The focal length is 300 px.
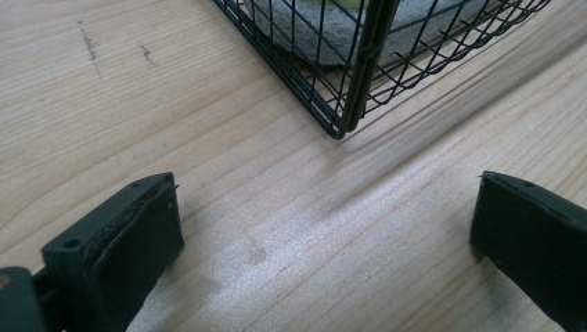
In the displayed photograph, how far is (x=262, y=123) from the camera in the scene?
11.7 cm

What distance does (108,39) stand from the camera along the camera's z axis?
139 mm

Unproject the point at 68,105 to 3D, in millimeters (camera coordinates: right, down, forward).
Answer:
(-92, -25, 122)

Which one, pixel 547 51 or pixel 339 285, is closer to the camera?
pixel 339 285

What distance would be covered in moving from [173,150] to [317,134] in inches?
2.14

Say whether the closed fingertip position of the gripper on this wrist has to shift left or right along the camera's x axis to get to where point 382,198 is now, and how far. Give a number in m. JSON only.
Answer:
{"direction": "right", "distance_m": 0.021}

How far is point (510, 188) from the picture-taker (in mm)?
74

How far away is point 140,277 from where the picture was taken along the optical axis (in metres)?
0.066

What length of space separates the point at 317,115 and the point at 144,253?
0.074 meters

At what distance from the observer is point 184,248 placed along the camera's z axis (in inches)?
3.78

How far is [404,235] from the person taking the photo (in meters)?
0.097

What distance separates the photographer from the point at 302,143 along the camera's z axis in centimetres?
11.3

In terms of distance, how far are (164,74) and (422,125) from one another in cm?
11.0

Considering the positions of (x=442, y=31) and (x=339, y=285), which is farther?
(x=442, y=31)

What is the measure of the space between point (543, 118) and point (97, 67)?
0.187 m

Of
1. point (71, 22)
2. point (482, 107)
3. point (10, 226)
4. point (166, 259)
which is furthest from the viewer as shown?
point (71, 22)

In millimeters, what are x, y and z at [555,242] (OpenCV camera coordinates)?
(56, 16, 64)

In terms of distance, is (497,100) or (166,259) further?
(497,100)

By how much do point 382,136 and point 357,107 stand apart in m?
0.028

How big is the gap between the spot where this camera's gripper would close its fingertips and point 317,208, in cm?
1.4

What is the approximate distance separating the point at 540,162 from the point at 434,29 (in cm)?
6.8

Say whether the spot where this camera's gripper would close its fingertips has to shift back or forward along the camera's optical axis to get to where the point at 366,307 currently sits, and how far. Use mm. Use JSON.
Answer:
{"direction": "back", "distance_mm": 26}

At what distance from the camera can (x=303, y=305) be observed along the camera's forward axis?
8.8 cm

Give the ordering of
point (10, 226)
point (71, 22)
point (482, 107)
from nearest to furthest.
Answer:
point (10, 226)
point (482, 107)
point (71, 22)

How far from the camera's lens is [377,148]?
0.112m

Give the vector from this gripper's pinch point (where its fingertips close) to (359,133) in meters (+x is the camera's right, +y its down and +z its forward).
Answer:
(0.015, -0.020, 0.002)

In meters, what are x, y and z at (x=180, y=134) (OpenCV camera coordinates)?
(-0.043, -0.012, 0.115)
